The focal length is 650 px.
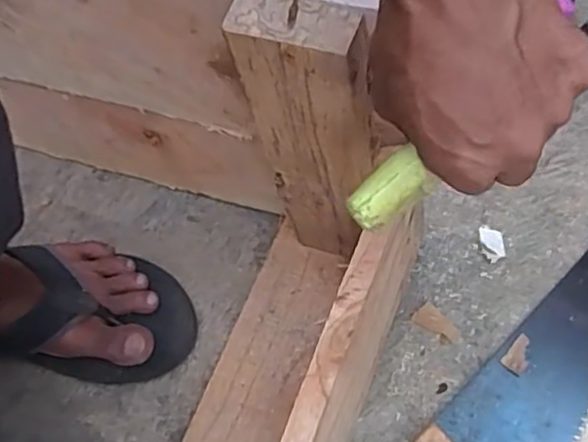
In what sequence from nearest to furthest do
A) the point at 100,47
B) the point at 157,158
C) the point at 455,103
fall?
the point at 455,103 → the point at 100,47 → the point at 157,158

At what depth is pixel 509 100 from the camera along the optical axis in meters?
0.270

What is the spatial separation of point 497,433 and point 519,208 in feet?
0.681

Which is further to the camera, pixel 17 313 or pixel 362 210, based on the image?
pixel 17 313

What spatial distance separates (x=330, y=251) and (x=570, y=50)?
307mm

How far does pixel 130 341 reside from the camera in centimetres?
54.2

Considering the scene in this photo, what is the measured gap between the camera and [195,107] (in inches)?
19.90

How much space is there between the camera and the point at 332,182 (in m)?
0.451

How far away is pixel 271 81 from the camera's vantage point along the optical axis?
14.87 inches

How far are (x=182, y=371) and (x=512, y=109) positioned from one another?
1.217 feet

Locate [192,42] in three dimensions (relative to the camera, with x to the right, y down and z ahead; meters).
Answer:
(-0.061, -0.111, 0.433)

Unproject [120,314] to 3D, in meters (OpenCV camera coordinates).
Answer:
(-0.141, 0.079, 0.561)

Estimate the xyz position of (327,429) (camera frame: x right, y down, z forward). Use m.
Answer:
(0.022, 0.133, 0.409)

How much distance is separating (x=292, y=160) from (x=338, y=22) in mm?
122

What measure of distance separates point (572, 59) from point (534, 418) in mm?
304

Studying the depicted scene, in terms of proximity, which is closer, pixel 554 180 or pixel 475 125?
pixel 475 125

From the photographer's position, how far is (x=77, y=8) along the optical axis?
45.4 cm

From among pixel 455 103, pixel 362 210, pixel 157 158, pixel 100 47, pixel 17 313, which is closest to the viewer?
pixel 455 103

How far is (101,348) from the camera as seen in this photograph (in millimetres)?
542

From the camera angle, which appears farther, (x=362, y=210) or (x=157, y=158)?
(x=157, y=158)

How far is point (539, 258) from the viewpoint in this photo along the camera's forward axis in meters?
0.546

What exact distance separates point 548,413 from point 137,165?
0.423 metres

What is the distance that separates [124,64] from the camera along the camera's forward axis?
0.494 meters
